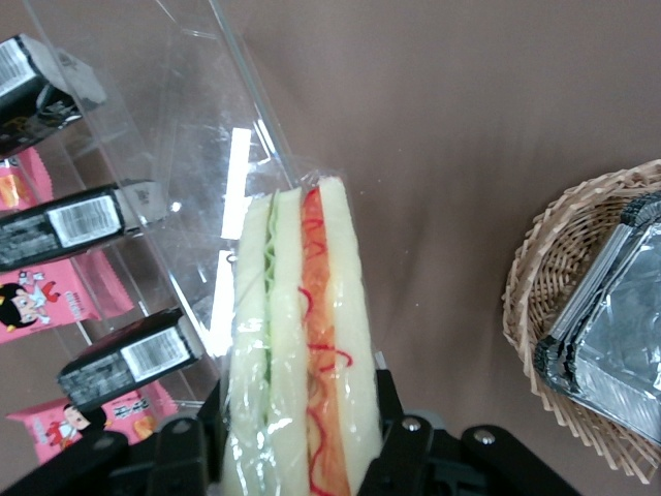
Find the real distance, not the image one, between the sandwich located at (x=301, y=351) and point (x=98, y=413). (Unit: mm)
~260 millimeters
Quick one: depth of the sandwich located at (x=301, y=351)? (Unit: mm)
~123 millimeters
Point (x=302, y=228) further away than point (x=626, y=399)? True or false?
false
